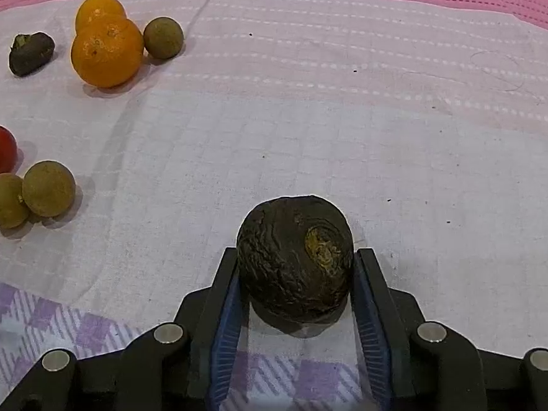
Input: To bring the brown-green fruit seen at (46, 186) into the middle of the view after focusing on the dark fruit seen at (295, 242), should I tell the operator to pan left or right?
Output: left
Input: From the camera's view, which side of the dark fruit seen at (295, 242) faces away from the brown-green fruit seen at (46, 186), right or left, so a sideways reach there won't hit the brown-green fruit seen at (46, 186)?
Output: right
